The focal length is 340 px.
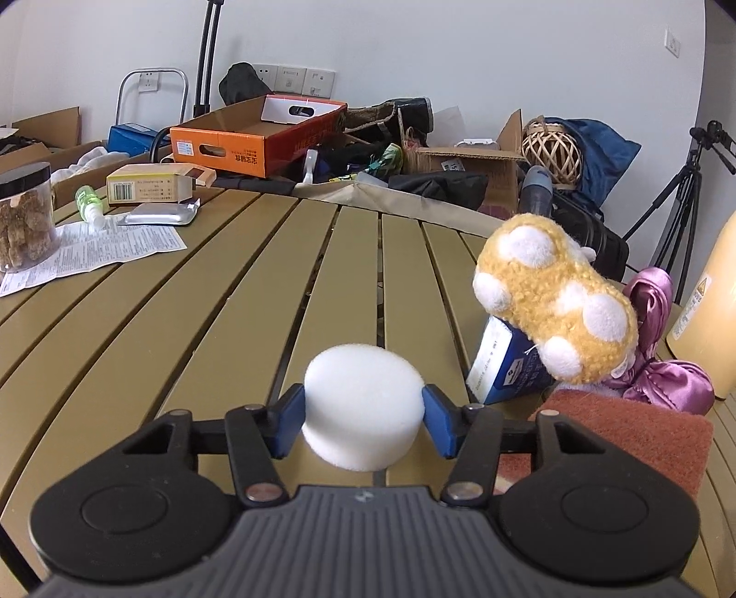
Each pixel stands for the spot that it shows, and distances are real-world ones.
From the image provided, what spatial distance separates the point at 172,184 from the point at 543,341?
440mm

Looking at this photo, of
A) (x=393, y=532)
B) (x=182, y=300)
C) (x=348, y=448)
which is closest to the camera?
(x=393, y=532)

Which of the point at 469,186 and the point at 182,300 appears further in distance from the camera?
the point at 469,186

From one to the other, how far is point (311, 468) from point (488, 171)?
0.614 meters

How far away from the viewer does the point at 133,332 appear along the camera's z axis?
193 mm

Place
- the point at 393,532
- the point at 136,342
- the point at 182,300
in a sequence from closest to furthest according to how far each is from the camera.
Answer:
the point at 393,532, the point at 136,342, the point at 182,300

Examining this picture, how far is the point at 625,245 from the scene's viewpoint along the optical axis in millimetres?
704

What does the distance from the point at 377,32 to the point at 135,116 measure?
33.30 inches

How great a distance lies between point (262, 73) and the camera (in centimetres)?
81.8

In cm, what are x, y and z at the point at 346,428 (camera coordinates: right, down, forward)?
(-0.8, 4.7, 12.9)

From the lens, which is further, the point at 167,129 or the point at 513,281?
the point at 167,129

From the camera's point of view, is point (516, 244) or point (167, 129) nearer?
point (516, 244)

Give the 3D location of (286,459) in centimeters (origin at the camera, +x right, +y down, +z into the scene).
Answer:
(-3.7, 7.2, 14.8)

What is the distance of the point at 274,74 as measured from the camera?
82.4 cm

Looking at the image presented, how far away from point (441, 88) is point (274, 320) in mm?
928

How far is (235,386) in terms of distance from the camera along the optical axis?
0.180 metres

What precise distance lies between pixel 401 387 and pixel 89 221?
1.271 ft

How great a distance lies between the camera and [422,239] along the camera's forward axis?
1.425 ft

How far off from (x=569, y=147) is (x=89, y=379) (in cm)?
107.2

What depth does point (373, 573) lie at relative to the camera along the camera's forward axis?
0.039m

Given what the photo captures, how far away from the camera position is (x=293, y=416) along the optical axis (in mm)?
115

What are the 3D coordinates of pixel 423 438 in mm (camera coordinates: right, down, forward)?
(31, 70, 174)

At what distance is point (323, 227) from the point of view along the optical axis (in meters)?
0.406
